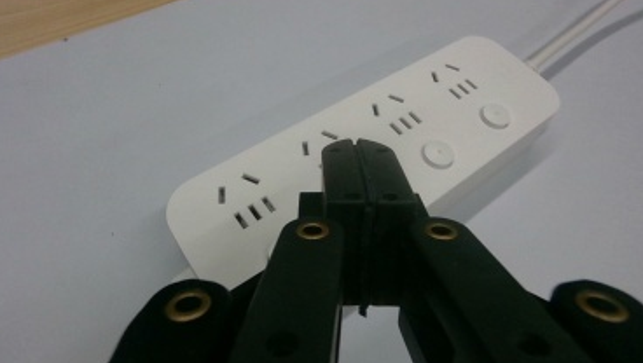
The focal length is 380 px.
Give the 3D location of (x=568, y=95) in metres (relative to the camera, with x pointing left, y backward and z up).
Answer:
(-0.165, -0.250, 0.058)

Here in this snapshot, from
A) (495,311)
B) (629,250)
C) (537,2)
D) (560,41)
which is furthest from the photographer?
(537,2)

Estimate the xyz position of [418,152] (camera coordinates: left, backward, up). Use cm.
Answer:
(-4.5, -17.4, 1.3)

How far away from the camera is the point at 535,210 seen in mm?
201

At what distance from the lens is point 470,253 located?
0.230 feet

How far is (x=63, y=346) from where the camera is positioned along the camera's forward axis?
15.1cm

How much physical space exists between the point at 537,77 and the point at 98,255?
24.3 centimetres

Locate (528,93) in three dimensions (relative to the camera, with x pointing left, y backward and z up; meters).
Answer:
(-0.112, -0.203, 0.048)

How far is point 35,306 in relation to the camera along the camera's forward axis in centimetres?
15.8

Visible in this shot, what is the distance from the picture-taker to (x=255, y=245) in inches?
5.72

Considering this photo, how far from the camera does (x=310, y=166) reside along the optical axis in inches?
6.51

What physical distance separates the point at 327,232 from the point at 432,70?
15.7 cm

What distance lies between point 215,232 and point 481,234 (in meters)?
0.130

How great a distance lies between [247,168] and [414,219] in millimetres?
96

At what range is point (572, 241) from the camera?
19.2 centimetres

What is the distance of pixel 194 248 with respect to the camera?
0.469 ft

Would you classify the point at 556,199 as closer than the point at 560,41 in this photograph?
Yes

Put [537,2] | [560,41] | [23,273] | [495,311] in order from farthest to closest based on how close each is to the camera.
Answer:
1. [537,2]
2. [560,41]
3. [23,273]
4. [495,311]

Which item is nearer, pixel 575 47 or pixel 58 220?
pixel 58 220

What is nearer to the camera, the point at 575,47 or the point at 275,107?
the point at 275,107

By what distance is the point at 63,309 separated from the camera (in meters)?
0.158

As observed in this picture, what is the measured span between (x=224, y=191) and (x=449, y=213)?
0.114 meters

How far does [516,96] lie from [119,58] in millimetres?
232
